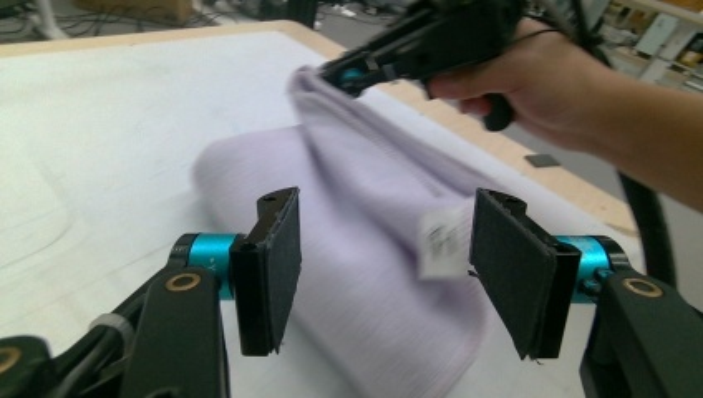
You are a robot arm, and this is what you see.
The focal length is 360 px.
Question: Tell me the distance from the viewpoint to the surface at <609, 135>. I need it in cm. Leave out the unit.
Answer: 21.9

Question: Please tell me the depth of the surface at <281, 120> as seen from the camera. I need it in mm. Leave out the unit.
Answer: 335

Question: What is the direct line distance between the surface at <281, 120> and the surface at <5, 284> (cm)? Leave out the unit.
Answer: 22.3

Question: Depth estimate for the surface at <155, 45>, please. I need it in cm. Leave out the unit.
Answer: 38.8

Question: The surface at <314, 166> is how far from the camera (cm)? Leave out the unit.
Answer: 21.7

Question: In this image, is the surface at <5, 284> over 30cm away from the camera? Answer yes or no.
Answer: no

